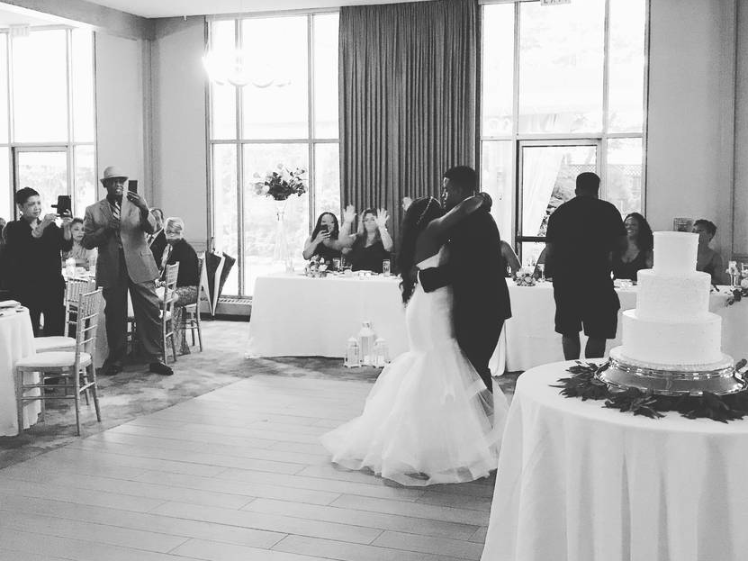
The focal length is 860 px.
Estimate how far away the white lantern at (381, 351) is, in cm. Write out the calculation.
Opposite edges: (381, 337), (380, 368)
Actual span ≈ 28.7 cm
Span in the image = √((381 − 380)² + (368 − 337)²) = 31 px
Depth = focal length × actual span / span in the image = 860 × 28.7 / 31 = 796.2 cm
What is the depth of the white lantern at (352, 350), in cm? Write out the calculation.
Opposite edges: (352, 336), (352, 368)
Actual span ≈ 29.2 cm
Span in the image = 368 − 336 = 32 px
Depth = focal length × actual span / span in the image = 860 × 29.2 / 32 = 784.8 cm
